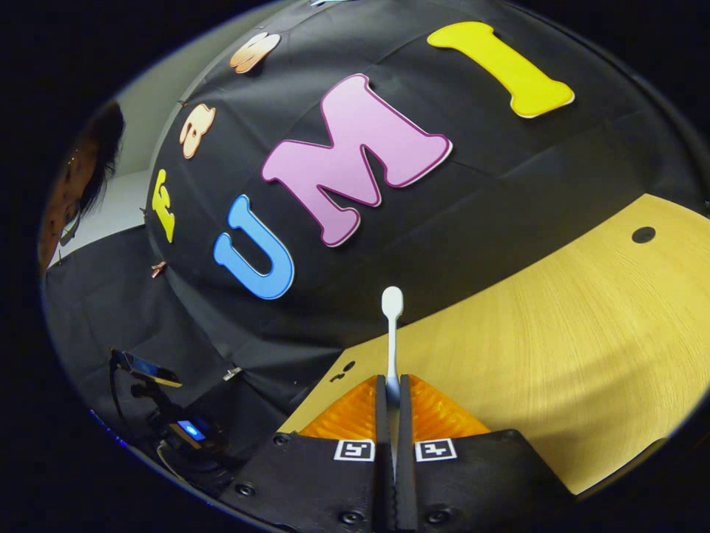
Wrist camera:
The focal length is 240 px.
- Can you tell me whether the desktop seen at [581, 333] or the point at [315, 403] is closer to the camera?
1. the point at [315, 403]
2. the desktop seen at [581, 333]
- 2. the desktop seen at [581, 333]
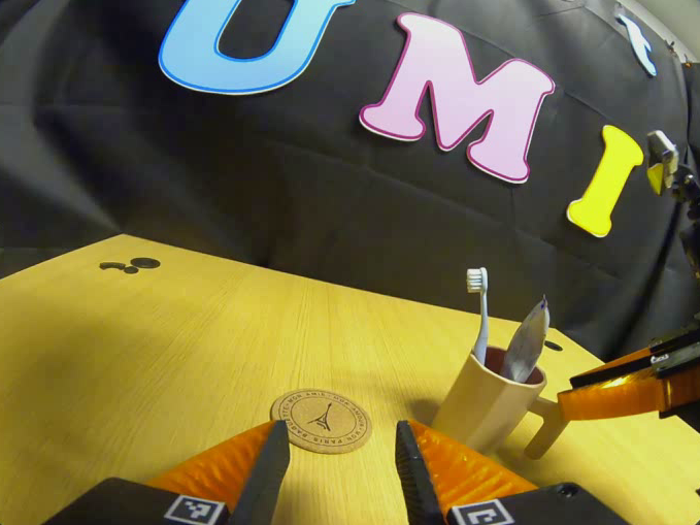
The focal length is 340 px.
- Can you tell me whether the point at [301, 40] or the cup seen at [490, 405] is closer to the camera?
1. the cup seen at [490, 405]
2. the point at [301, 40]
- 1. the cup seen at [490, 405]
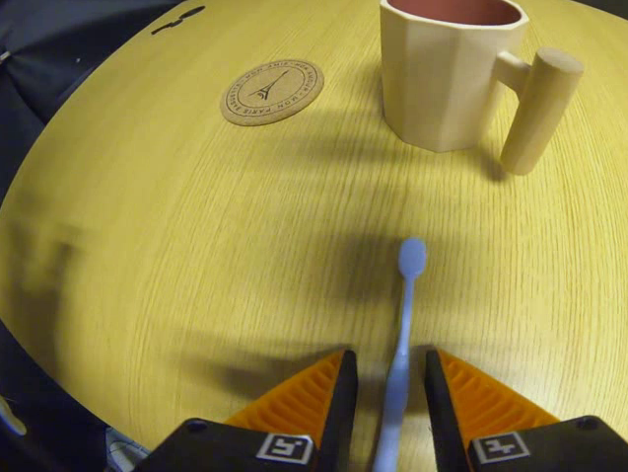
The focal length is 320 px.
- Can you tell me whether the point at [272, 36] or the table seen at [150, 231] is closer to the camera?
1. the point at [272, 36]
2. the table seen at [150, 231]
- 2. the table seen at [150, 231]
